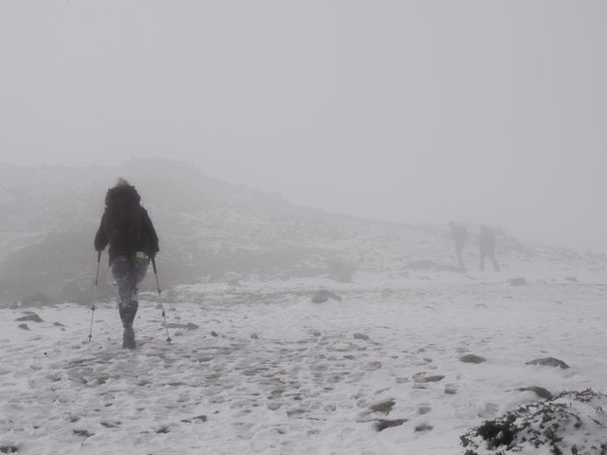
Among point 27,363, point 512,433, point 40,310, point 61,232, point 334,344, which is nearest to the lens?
point 512,433

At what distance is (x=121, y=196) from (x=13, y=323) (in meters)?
4.59

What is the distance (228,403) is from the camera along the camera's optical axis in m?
5.59

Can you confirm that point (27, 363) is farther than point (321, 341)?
No

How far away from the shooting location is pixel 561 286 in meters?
21.9

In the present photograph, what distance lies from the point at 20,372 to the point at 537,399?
290 inches

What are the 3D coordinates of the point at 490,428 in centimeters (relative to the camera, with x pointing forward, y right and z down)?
(331, 147, 158)

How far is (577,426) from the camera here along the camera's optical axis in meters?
2.97

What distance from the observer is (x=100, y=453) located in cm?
411

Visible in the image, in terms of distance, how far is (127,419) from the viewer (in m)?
4.97

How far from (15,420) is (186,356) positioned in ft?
10.6

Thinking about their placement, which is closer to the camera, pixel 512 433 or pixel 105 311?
pixel 512 433

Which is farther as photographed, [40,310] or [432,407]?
[40,310]

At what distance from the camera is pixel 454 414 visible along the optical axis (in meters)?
4.78

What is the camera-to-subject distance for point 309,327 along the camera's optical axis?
11.1m

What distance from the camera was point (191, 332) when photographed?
10.1 metres

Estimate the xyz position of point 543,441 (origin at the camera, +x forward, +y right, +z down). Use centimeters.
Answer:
(289, 164, 146)

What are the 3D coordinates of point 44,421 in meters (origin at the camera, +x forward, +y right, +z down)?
(4.83, -3.01, 2.25)

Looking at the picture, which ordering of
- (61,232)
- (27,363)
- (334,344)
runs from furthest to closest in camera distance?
1. (61,232)
2. (334,344)
3. (27,363)

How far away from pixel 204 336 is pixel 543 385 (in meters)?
6.79

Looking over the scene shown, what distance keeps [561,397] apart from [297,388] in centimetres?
347

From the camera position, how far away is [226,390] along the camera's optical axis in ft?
20.1

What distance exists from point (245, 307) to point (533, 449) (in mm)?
12861
